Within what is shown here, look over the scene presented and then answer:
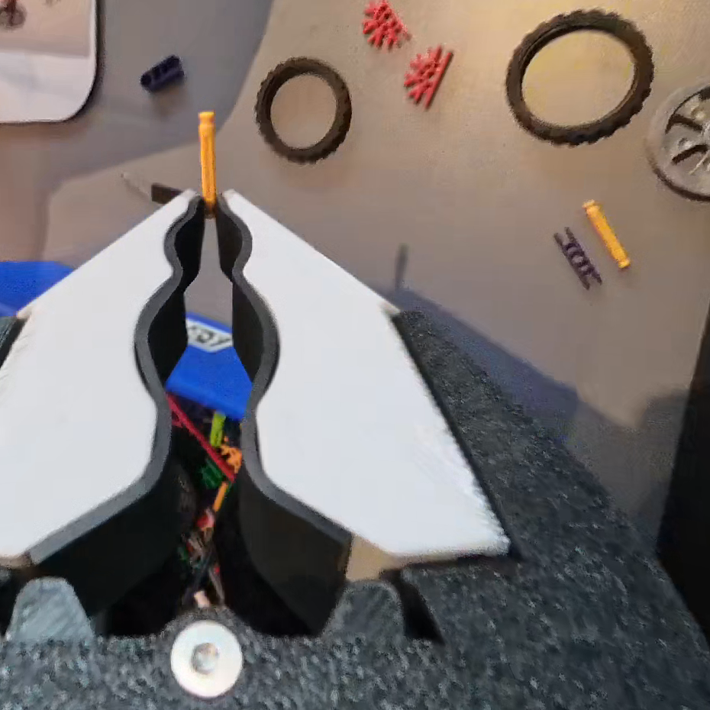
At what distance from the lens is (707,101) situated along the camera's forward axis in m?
0.222

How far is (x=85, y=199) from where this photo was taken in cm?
31.9

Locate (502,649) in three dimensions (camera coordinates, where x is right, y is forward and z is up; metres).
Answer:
(0.012, 0.064, -0.025)

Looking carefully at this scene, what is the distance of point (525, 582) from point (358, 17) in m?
0.243

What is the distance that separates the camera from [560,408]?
0.866 feet

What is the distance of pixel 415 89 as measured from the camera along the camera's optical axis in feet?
0.804

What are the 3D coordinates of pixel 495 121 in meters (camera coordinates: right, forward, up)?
(0.051, 0.243, 0.092)

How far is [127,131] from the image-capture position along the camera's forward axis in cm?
29.8

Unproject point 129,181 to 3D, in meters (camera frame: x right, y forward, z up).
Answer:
(-0.122, 0.304, 0.095)

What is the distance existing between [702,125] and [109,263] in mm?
203

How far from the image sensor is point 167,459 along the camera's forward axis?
73mm

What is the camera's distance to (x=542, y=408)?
266 millimetres

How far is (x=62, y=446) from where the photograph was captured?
7.1 cm

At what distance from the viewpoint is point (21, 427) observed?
0.072 meters
